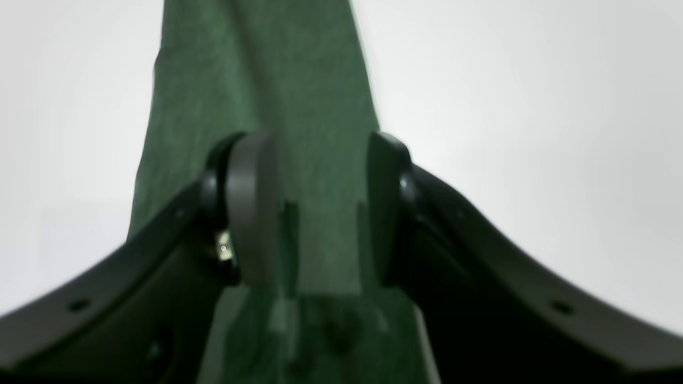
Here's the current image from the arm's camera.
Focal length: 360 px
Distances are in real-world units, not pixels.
### I'm wondering how far the spot at pixel (252, 31) is from the spot at pixel (185, 228).
About 14.6 cm.

### What's the camera's distance to the spot at pixel (334, 130)?
About 17.8 cm.

### Is the spot at pixel (71, 22) less than 33 cm from the camera?
Yes.

### Determine the additional camera distance of the spot at pixel (643, 294) over the spot at pixel (525, 283).
About 11.4 cm.

### camera to the spot at pixel (679, 169) distance pls
About 18.6 cm.

### delta depth the spot at pixel (252, 31) vs the spot at pixel (185, 228)?
About 11.2 cm.

